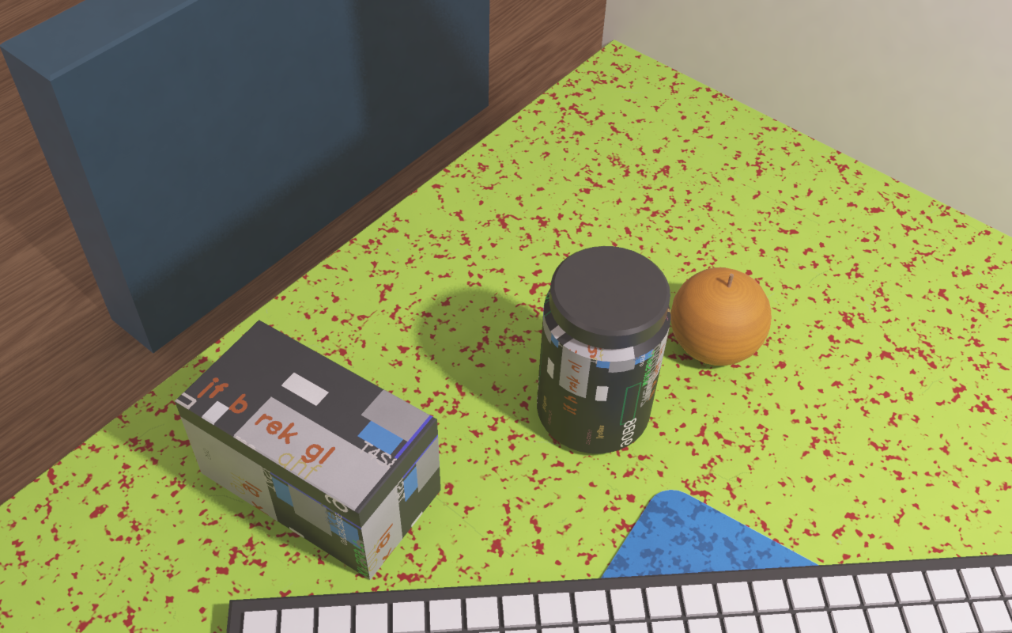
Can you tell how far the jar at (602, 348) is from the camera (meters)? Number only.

0.563

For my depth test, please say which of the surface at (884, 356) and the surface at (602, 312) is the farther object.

surface at (884, 356)

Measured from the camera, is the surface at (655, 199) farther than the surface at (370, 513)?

yes

